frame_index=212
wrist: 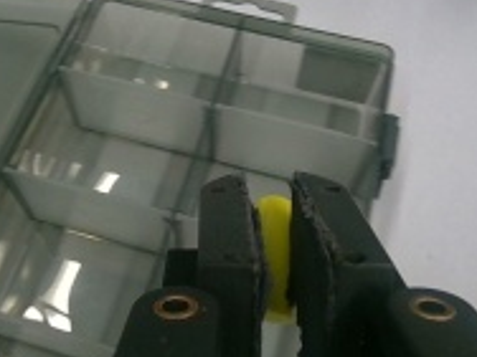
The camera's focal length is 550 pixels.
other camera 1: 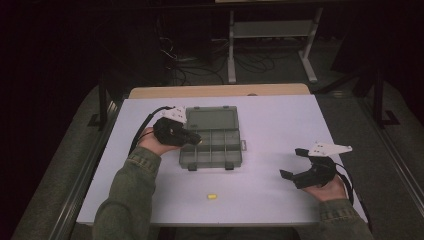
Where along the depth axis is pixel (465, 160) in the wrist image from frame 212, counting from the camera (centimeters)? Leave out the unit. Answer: 25.8
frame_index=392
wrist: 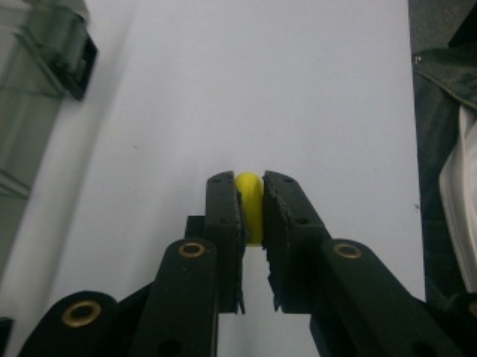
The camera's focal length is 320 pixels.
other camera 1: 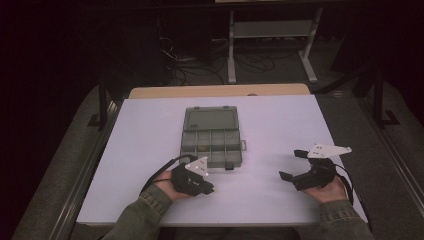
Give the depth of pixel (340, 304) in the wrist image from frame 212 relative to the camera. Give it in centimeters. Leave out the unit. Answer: 7.7
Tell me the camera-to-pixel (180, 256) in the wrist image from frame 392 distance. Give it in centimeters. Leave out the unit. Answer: 6.7
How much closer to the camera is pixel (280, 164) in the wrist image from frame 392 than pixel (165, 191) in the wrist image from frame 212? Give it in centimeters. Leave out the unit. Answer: 8.8
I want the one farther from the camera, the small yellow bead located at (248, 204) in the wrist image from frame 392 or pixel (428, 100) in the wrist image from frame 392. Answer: pixel (428, 100) in the wrist image from frame 392
